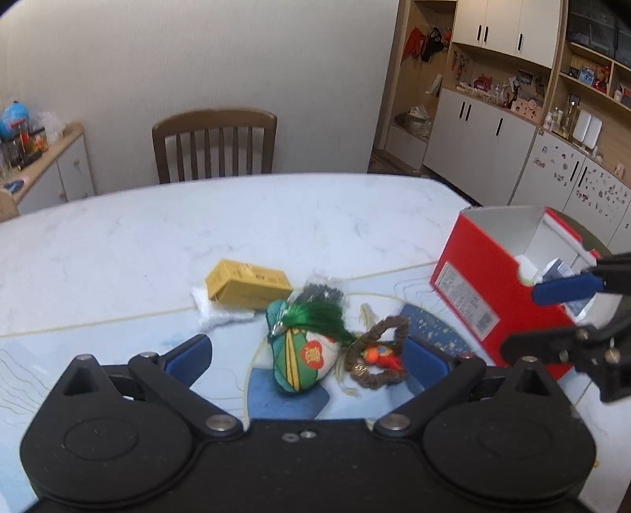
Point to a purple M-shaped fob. I'd need a view that shows the purple M-shaped fob, and this one doesn't.
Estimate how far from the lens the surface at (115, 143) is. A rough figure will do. 86 cm
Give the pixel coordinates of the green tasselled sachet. (304, 355)
